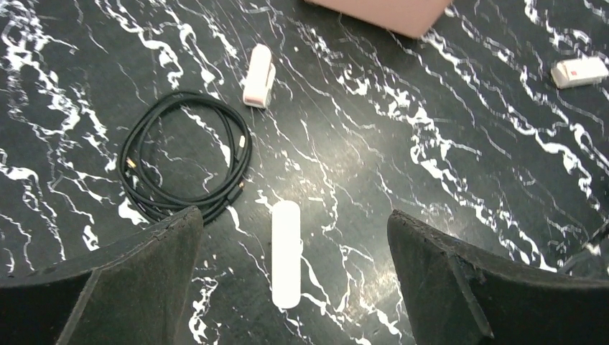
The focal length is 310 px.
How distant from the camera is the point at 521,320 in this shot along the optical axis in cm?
6.0

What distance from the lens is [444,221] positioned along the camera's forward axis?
366 mm

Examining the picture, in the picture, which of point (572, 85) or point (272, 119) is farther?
point (572, 85)

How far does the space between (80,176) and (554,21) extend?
66.9 centimetres

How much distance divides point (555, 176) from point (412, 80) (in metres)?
0.215

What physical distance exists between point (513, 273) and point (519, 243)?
0.365 m

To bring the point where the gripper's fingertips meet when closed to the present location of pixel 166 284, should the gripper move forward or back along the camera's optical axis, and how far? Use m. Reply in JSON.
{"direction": "back", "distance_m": 0.040}

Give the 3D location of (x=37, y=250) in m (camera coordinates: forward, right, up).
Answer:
(0.338, -0.288, -0.082)

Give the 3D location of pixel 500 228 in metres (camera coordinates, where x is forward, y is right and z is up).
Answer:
(0.367, 0.240, -0.064)

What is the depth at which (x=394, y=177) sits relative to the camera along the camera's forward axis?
14.82 inches

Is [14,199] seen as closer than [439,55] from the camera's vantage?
Yes

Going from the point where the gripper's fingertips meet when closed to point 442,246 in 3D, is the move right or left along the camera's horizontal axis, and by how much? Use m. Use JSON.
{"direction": "right", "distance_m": 0.046}

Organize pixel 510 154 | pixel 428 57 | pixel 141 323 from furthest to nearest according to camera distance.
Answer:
pixel 428 57 > pixel 510 154 > pixel 141 323

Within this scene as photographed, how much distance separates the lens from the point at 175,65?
15.73 inches

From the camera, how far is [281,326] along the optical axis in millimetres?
331

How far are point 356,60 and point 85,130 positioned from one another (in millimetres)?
353

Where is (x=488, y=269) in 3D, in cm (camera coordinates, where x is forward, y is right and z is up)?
(7.5, 4.6, -2.3)

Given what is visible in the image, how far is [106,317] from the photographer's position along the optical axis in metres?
0.076

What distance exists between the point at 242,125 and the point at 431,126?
0.238 m

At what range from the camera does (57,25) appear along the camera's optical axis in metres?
0.406

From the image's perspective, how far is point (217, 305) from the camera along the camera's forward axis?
0.333 metres

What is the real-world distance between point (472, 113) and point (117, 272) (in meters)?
0.435

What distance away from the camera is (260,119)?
0.387m

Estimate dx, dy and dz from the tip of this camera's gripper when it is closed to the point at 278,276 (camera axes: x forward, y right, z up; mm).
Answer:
(153, -18, -81)

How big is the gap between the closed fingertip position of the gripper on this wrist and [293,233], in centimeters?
16.1

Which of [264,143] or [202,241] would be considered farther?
[264,143]

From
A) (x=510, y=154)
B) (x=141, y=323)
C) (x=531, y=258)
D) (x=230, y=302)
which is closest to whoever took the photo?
(x=141, y=323)
